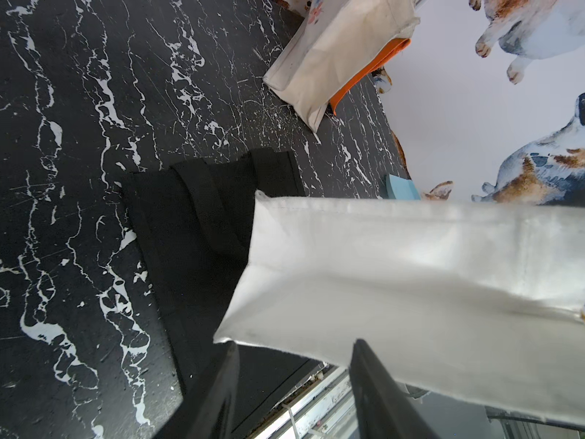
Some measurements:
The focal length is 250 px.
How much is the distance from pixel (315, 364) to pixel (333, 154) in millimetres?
Estimated: 381mm.
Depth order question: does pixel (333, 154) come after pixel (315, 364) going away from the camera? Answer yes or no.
yes
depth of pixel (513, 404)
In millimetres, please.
Roughly 129mm from the viewpoint.
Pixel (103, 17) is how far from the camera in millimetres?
Somewhere near 321mm.
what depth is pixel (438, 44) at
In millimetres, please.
It's 670mm away.
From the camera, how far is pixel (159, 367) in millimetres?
That's 269mm.
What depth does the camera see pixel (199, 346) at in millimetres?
The depth is 292mm.
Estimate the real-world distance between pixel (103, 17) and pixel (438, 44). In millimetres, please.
~775mm
